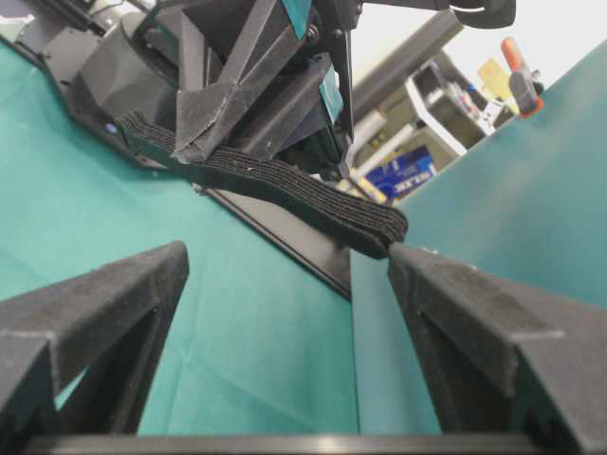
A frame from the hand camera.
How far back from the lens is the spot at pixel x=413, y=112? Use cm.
About 242.3 cm
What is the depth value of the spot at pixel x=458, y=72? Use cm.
About 249.0 cm
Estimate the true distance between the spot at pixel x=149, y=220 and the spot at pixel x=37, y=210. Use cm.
About 12.2 cm
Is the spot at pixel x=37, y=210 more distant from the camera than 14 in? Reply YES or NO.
YES
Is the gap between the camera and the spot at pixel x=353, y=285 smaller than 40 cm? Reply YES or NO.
NO
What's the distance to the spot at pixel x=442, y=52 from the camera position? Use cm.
About 250.9 cm
